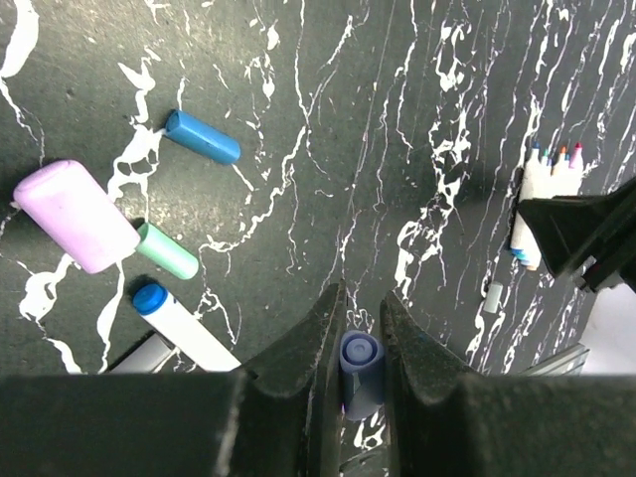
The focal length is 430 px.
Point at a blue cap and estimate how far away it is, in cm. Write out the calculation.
Location: (149, 298)
Opposite edges: (137, 311), (161, 286)
Size in pixels = √((161 - 137)² + (311 - 286)²) = 35 px
Physical size ≈ 1.5 cm
Depth = focal length × physical size / size in pixels = 430 × 1.5 / 35 = 18.4 cm
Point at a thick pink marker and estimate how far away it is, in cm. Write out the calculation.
Location: (59, 194)
Opposite edges: (54, 239), (103, 190)
Size in pixels = √((103 - 54)² + (239 - 190)²) = 69 px
Physical size ≈ 2.4 cm
Depth = focal length × physical size / size in pixels = 430 × 2.4 / 69 = 15.0 cm
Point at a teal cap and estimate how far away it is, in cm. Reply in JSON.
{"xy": [158, 247], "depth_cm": 18.5}
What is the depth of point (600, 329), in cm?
75.8
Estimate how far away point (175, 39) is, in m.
0.170
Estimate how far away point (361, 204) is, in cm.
27.2
